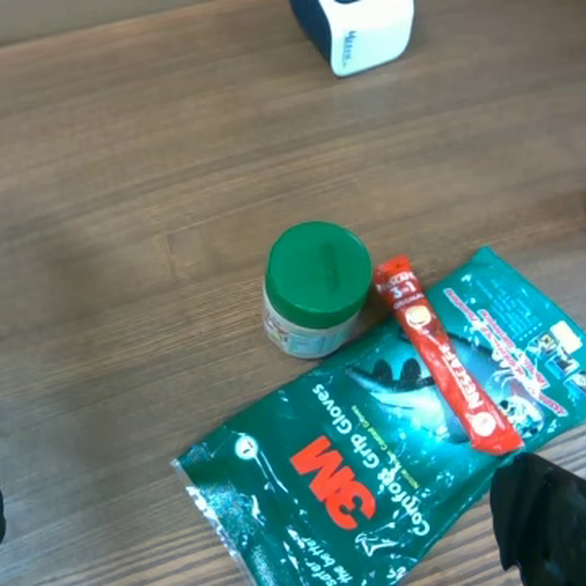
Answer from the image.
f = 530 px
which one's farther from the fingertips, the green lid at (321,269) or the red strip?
the red strip
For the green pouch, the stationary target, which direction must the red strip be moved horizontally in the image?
left
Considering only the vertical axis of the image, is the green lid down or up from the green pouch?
up
